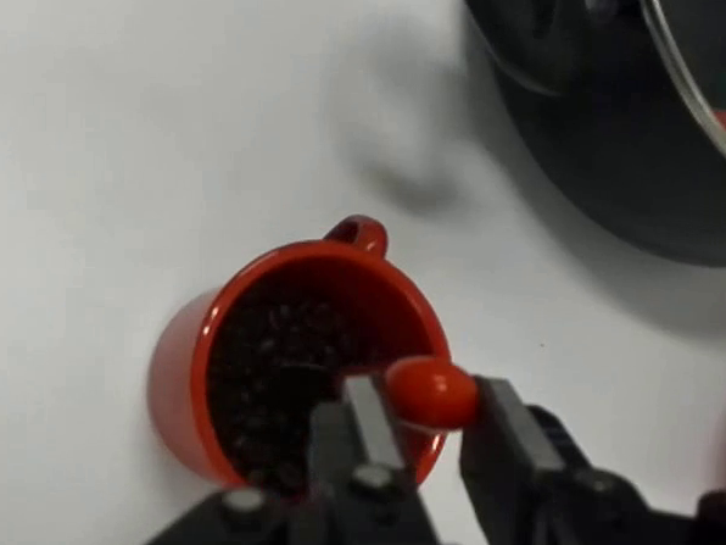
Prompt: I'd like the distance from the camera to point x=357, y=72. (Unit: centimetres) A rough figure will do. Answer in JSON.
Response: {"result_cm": 40}

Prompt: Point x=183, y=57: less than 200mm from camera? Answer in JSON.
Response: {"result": false}

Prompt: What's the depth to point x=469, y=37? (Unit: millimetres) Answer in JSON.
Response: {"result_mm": 427}

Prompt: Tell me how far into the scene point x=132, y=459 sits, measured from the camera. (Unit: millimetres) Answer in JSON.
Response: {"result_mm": 332}

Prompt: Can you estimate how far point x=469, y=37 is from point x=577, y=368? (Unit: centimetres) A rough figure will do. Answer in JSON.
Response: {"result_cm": 16}

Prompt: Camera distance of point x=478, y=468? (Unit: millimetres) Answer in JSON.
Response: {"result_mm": 163}

